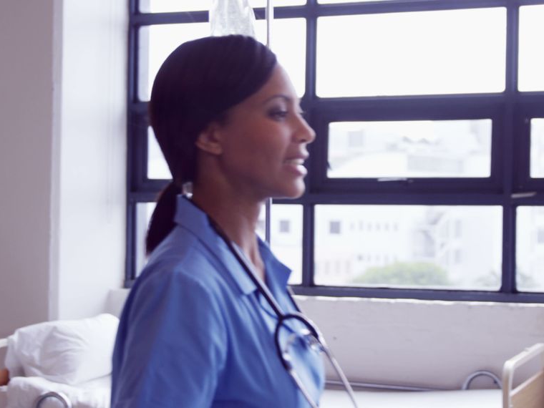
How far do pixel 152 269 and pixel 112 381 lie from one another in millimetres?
141

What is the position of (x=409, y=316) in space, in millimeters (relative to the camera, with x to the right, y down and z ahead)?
(575, 470, 3277)

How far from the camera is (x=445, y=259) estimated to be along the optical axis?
3.37 metres

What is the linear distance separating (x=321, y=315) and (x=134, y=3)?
5.90 feet

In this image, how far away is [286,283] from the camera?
43.8 inches

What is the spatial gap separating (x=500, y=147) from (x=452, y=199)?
1.00 feet

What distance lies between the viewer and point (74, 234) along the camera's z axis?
138 inches

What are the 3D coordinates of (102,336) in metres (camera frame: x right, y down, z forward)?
(-0.67, 0.53, 3.16)

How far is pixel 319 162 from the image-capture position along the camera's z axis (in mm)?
3595

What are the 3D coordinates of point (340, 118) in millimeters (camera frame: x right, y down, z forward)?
(311, -389, 3568)

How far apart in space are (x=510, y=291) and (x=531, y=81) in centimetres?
90

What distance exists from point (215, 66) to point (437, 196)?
2.56 m

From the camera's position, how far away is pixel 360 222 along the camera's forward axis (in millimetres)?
3544

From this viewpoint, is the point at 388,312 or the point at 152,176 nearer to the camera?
the point at 388,312

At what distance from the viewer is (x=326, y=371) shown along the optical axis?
335 centimetres

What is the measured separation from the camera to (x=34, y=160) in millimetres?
3414

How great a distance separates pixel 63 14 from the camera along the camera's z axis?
11.2 feet

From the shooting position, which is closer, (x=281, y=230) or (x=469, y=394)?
(x=469, y=394)

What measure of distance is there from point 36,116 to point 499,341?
84.6 inches

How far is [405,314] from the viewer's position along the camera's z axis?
3282 mm
